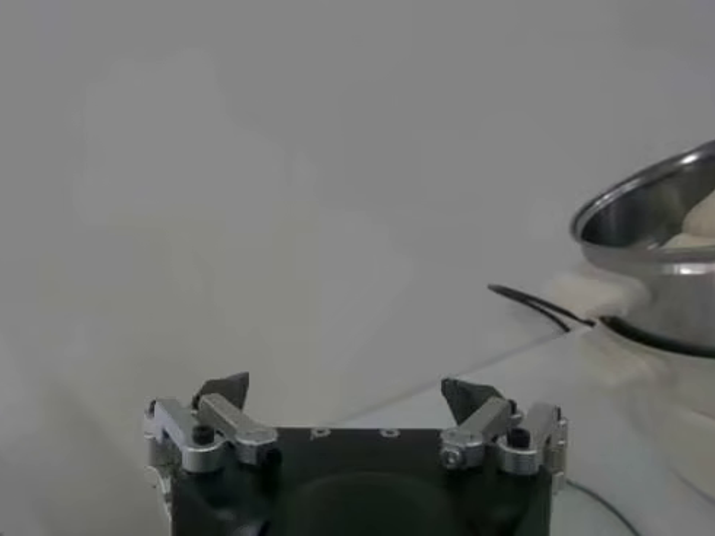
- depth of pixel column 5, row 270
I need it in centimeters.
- Maybe 61.3 centimeters.
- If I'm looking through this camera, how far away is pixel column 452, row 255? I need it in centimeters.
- 67.0 centimeters or so.
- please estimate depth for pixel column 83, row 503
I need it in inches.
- Roughly 27.5 inches.
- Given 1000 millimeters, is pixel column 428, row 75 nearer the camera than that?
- yes
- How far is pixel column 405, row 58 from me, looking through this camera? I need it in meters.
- Approximately 0.613 meters.
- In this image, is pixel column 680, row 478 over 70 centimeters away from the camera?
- no
